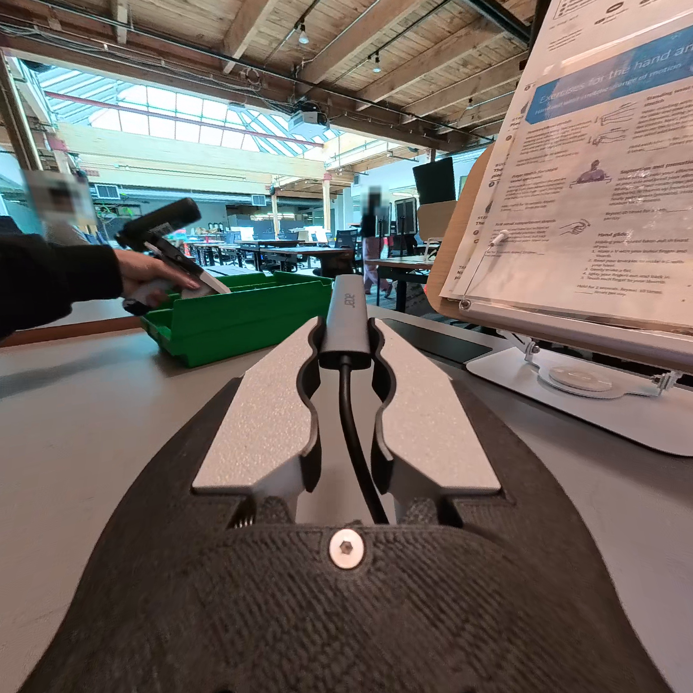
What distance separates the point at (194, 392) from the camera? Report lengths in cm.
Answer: 36.0 centimetres
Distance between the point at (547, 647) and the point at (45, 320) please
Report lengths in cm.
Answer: 51.8 centimetres
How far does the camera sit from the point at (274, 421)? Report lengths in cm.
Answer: 7.8 centimetres
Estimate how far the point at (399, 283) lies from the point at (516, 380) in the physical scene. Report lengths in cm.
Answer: 232.7 centimetres
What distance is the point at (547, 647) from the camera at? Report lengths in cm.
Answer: 4.0 centimetres
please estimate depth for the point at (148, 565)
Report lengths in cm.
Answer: 5.1 centimetres
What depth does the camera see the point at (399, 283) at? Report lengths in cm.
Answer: 260.3 centimetres
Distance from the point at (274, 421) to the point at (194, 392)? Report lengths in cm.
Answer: 33.0 centimetres
